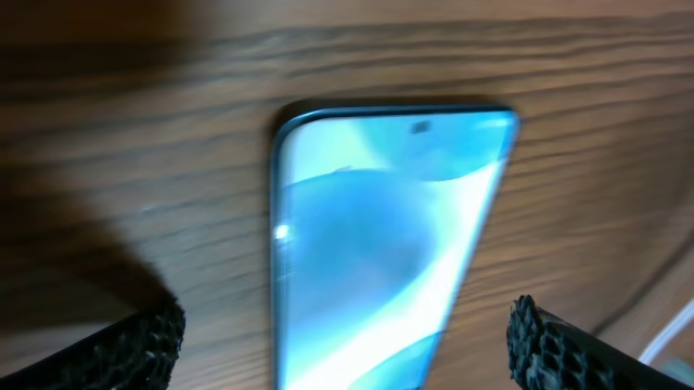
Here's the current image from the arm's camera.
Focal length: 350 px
Q1. The spot at pixel x=549, y=287 and the spot at pixel x=221, y=112: distance, in centimetres? Number only.
A1. 21.4

Q2. Let me know the depth of the spot at pixel x=221, y=112. (Unit: centimetres) Number only.
A2. 7.6

Q3. If I'm looking through this camera, how far away is the spot at pixel x=461, y=62, in centimetres? Number only.
A3. 9.8

Q4. How much distance separates the camera from the spot at pixel x=429, y=282, in centimetres? Number only.
A4. 13.2

